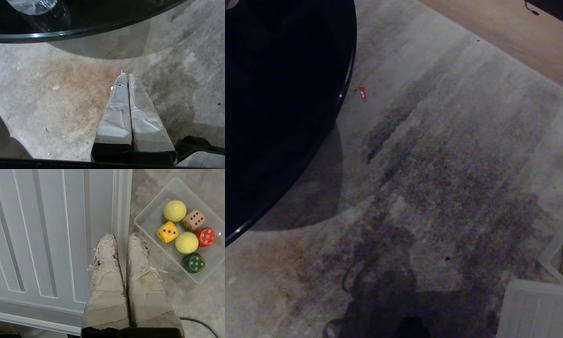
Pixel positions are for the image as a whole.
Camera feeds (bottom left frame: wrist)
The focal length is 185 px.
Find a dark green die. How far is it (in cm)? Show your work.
Position in the image: (193, 262)
Edges: (183, 267), (204, 259)
Size in pixels = sqrt((204 - 183)^2 + (267 - 259)^2) = 22 px
Actual size: about 6.2 cm
Distance = focal length * actual size / size in pixels = 185 * 6.2 / 22 = 52.1 cm
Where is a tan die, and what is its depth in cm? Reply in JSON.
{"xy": [193, 219], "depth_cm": 52.4}
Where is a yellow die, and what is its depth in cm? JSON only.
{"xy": [167, 231], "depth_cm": 52.6}
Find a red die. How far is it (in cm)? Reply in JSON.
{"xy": [205, 236], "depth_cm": 51.7}
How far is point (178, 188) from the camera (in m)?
0.570
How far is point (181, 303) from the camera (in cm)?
58.7
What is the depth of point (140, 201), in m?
0.580
